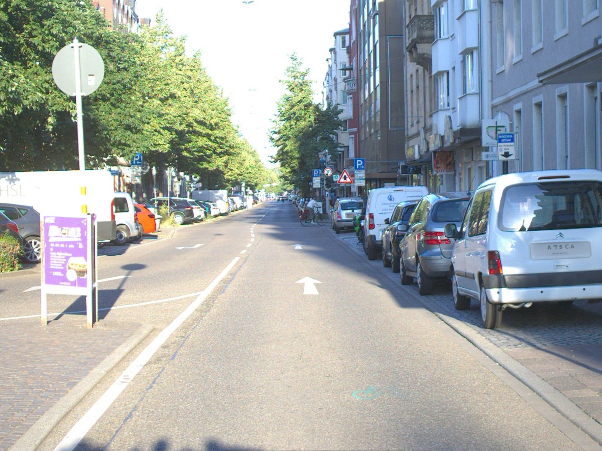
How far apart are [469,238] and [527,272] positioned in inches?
101

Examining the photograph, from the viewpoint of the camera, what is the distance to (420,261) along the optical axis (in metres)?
21.6

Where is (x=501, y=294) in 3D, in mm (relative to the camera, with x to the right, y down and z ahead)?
(2232, 759, 14338)

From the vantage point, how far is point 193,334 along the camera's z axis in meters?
14.8

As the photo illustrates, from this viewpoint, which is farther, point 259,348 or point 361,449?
point 259,348

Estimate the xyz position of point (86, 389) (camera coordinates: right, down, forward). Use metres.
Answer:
(-1.68, 1.28, 10.15)

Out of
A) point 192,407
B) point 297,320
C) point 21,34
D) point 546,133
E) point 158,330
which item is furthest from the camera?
point 21,34

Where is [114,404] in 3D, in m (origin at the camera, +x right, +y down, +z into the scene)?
(-1.38, 1.32, 9.57)

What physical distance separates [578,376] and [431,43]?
45238 millimetres

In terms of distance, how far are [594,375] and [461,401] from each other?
1767 millimetres

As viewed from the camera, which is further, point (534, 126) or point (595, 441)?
point (534, 126)

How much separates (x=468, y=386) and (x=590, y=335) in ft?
12.5

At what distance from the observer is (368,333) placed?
15.1m

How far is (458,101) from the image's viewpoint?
166 feet

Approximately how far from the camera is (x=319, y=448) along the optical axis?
8.04 metres

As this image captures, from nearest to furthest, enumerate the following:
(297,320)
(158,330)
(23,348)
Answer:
(23,348), (158,330), (297,320)

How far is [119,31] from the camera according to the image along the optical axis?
165 ft

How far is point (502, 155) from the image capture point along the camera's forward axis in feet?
122

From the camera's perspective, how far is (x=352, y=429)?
8.73 metres

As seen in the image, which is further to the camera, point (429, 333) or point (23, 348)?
point (429, 333)

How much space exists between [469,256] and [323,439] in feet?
29.4

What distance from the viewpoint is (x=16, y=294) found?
20.8 metres

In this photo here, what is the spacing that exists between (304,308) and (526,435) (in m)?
9.98
